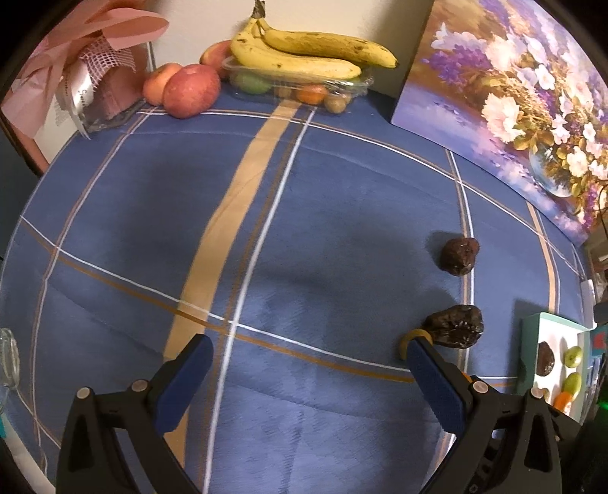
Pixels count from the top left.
What's the depth of the point at (400,355) in this frame, in centimeters? -> 15.7 cm
What's the depth of the point at (340,333) in this frame, in centimeters? -> 16.1 cm
What's the depth of the point at (146,184) in this frame, in centimeters? -> 18.3 cm
What's the depth of the point at (484,126) in this frame, in centimeters? -> 21.0 cm
What's the depth of the point at (450,126) in this frame, in centimeters? -> 23.3 cm
What's the depth of the point at (230,434) in this frame, in centimeters? -> 12.7 cm
Check: the point at (148,391) nearer than 10 cm to camera? (Y/N) -> Y
